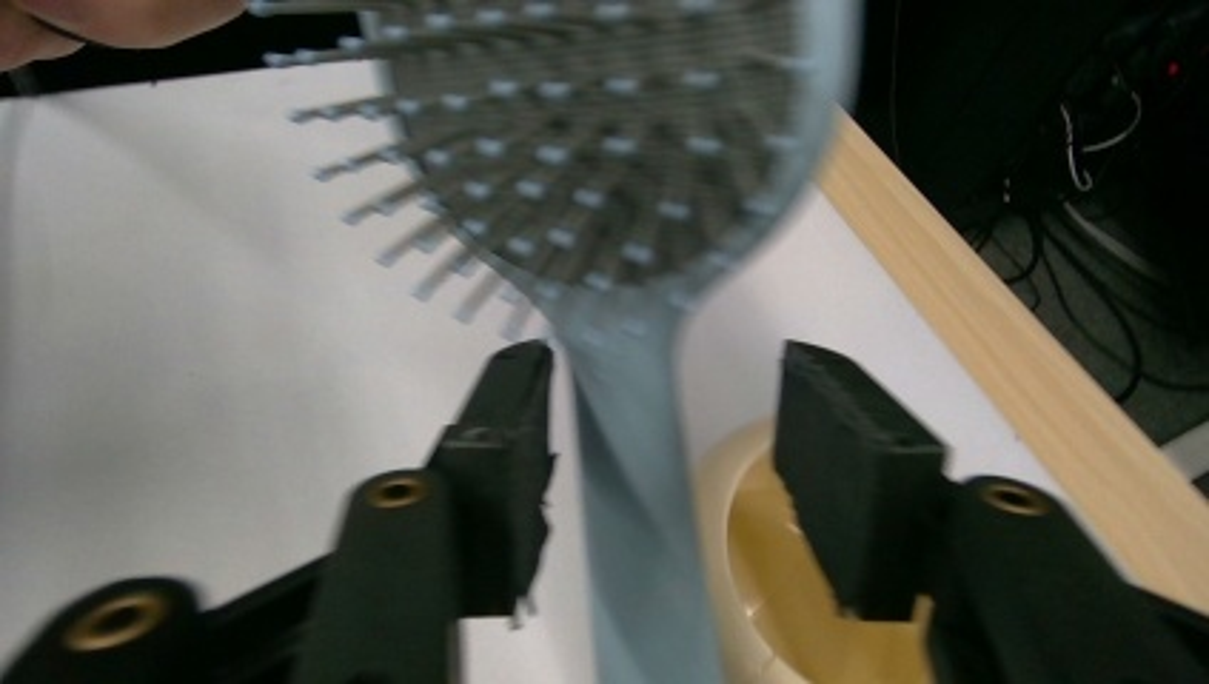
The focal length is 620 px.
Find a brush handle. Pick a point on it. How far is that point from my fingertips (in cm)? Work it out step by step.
Where the fingertips would meet: at (653, 378), depth ≈ 11.2 cm
Brush handle: at (651, 614), depth ≈ 9.0 cm
Forward = object depth − fingertip depth = 9.0 − 11.2 = -2.2 cm
Right of the fingertips ≈ -0.2 cm
Down from the fingertips ≈ 3.3 cm
Total distance = √(forward² + right² + down²) = √((-2.2)² + (-0.2)² + 3.3²) = 4.0 cm
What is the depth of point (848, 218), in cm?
42.4
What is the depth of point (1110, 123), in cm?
125.3
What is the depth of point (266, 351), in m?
0.30
